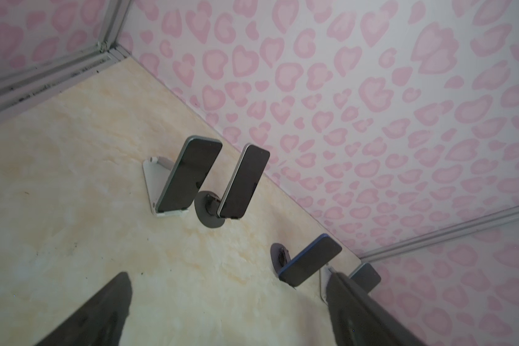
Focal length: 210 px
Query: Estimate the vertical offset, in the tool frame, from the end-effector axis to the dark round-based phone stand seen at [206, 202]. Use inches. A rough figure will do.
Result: down: 7 inches
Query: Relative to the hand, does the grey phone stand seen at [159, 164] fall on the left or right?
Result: left
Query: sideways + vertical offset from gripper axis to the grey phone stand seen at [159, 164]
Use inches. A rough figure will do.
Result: left: 5 inches / down: 4 inches
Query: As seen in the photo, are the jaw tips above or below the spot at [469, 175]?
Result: below
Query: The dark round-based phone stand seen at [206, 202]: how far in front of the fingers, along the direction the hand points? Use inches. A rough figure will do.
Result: 13 inches
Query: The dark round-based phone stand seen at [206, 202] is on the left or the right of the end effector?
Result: left
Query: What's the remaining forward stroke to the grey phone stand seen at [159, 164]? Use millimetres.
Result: 314 millimetres
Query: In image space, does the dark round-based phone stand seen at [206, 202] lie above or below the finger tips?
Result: above
